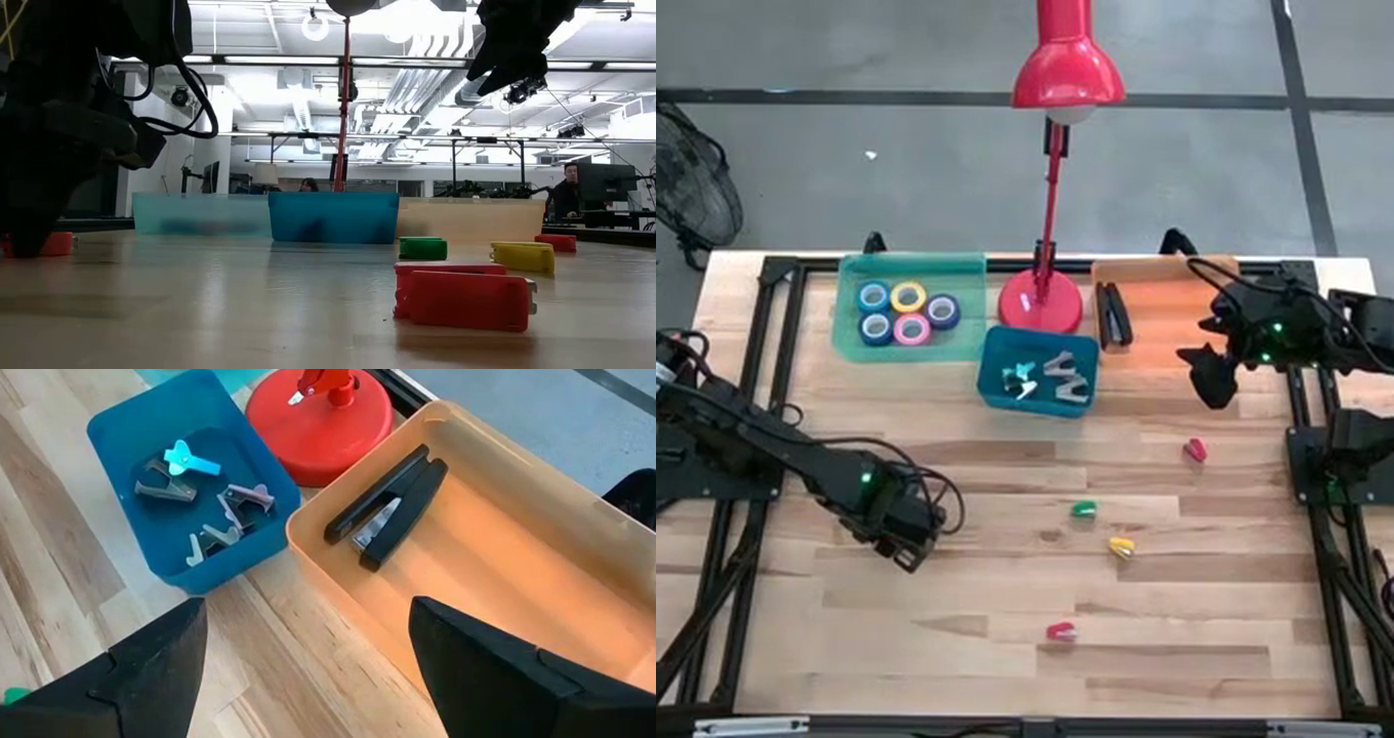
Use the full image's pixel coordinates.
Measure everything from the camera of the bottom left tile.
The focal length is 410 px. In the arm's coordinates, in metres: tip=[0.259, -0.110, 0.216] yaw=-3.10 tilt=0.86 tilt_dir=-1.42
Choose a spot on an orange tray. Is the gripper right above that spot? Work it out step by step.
Orange tray: at (523, 567)
Where the gripper would land: (328, 710)
Error right in the image ~ 0.168 m
Error up in the image ~ 0.107 m
Image right, in the arm's axes = (cos(yaw), sin(yaw)) = (cos(-3.10), sin(-3.10)) = (-0.999, -0.042)
Image up, in the arm's axes = (-sin(yaw), cos(yaw)) = (0.042, -0.999)
Move = error right * image right + error up * image up = 0.168 * (-0.999, -0.042) + 0.107 * (0.042, -0.999) = (-0.163, -0.114) m
New position = tip + move = (0.259, -0.110) + (-0.163, -0.114) = (0.096, -0.224) m
Length of the move = sqrt((-0.163)**2 + (-0.114)**2) = 0.199 m
Lined up (within 0.02 m)? 0.199 >= 0.02, so no
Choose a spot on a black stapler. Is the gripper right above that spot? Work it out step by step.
Black stapler: at (389, 511)
Where the gripper would land: (328, 710)
Error right in the image ~ 0.061 m
Error up in the image ~ 0.152 m
Image right, in the arm's axes = (cos(yaw), sin(yaw)) = (cos(-3.10), sin(-3.10)) = (-0.999, -0.042)
Image up, in the arm's axes = (-sin(yaw), cos(yaw)) = (0.042, -0.999)
Move = error right * image right + error up * image up = 0.061 * (-0.999, -0.042) + 0.152 * (0.042, -0.999) = (-0.055, -0.154) m
New position = tip + move = (0.259, -0.110) + (-0.055, -0.154) = (0.204, -0.264) m
Length of the move = sqrt((-0.055)**2 + (-0.154)**2) = 0.164 m
Lined up (within 0.02 m)? 0.164 >= 0.02, so no
